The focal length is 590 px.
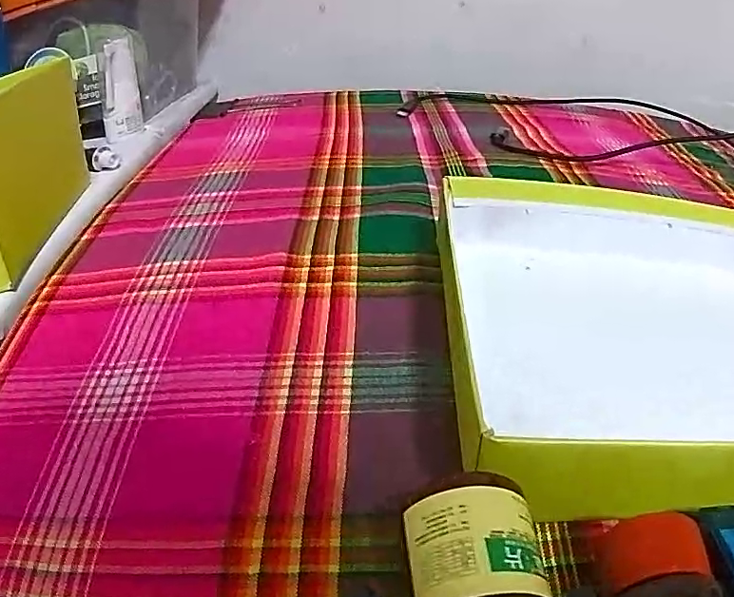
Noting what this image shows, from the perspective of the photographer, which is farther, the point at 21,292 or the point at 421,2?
the point at 421,2

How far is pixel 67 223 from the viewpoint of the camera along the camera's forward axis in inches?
12.95

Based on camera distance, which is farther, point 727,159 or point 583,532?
point 727,159

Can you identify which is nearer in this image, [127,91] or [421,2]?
[127,91]

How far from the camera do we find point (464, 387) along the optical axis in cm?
15.1

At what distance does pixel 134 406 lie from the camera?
7.41 inches

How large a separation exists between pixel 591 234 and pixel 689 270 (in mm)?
53

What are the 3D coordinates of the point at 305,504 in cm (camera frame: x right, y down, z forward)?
(-1.8, 5.6, 15.3)

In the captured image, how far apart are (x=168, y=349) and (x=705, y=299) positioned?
0.743 ft

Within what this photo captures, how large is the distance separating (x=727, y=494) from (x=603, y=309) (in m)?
0.100

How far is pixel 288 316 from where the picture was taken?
226mm

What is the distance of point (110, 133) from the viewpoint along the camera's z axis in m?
0.458

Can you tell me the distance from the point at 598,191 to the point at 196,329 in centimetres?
18.1

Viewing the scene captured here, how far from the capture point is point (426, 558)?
106 mm

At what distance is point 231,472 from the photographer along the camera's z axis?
0.534 ft

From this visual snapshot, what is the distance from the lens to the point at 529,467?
13.0 cm

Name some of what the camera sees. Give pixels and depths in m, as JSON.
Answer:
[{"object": "brown bottle", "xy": [478, 583], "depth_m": 0.097}]

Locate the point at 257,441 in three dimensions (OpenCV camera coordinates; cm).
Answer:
(-3.4, 4.2, 17.3)
